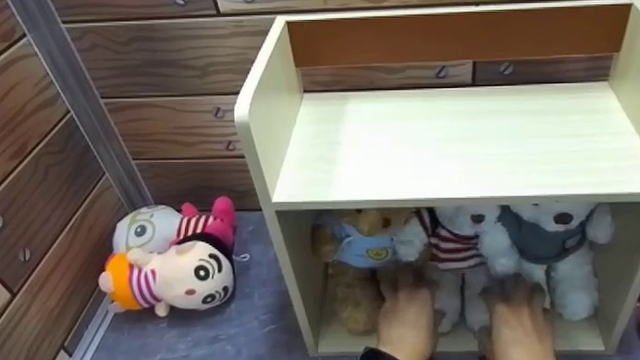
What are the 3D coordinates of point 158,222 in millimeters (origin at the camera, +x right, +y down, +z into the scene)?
(-252, 67, 841)

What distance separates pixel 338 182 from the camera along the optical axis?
514 millimetres

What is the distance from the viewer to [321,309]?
28.76 inches

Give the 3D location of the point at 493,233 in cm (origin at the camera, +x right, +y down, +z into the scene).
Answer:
(21.7, 6.7, 60.8)

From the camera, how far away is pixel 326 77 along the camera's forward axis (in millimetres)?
749

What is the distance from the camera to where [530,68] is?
69.0 centimetres

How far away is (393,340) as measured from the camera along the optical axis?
0.557m

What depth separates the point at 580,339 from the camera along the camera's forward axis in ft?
2.066

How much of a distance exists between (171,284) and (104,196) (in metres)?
0.268

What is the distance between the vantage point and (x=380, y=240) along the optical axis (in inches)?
26.75

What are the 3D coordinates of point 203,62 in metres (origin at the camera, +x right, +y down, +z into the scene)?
(-0.170, -0.174, 0.771)

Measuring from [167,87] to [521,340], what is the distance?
0.625 meters

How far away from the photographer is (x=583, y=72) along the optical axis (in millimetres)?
676

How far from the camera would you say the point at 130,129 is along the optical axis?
0.889 m
